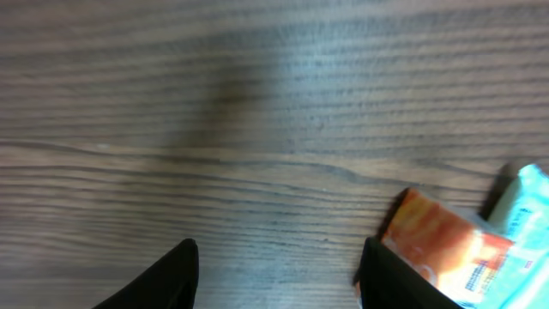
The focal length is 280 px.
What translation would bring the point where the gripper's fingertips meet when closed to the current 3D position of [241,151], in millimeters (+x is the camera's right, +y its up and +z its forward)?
(-18, 36, 58)

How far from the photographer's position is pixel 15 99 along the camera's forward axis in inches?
5.52

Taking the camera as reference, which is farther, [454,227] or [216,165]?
[216,165]

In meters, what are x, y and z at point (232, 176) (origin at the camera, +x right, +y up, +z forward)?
(-0.024, -0.012, 0.156)

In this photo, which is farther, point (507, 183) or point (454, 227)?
point (507, 183)

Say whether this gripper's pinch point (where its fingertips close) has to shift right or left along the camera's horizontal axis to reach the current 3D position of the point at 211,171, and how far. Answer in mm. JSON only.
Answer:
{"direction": "left", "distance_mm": 34}

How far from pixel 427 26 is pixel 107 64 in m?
0.166

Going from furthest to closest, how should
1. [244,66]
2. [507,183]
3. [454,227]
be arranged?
[507,183], [244,66], [454,227]

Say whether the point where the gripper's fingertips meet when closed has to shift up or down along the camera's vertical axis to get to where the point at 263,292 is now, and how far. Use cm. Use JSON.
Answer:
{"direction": "down", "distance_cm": 5.1}

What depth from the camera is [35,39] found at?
0.135 m

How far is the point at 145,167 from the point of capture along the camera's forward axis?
152 mm

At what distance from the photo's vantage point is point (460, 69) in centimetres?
15.1

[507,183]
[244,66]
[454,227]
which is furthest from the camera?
[507,183]

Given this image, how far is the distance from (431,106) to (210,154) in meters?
0.125

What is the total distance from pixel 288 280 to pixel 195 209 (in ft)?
0.236

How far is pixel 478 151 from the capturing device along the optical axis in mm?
162

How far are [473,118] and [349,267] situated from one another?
11.3 centimetres

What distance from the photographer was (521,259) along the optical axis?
0.152 metres

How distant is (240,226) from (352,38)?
4.72 inches

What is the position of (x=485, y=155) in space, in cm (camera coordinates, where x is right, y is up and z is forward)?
(12.4, 0.0, 16.2)

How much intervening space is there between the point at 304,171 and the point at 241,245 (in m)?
0.057

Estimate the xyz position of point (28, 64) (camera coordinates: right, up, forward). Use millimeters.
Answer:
(-123, 45, 137)

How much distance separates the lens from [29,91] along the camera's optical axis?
0.140m

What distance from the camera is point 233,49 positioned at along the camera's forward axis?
0.466ft

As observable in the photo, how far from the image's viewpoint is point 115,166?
0.150 metres

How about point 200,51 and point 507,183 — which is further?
point 507,183

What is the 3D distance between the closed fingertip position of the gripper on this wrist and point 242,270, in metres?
0.083
